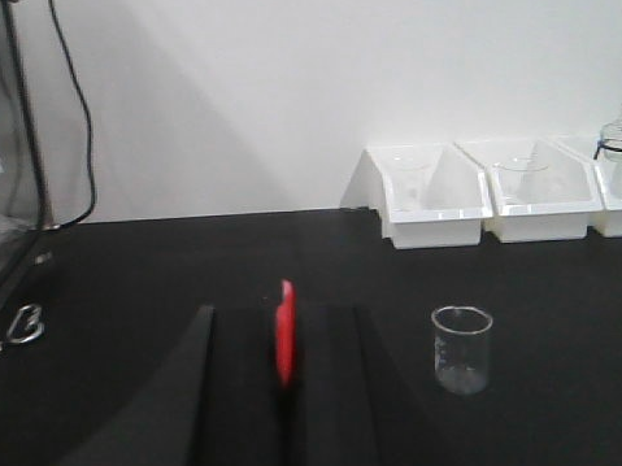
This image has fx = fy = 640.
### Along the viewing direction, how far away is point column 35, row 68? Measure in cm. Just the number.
103.5

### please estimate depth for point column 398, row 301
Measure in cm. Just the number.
83.5

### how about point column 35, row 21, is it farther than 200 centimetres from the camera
no

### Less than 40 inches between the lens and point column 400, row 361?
yes

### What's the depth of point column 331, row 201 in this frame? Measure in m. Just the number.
1.171

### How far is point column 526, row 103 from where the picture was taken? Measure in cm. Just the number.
113.2

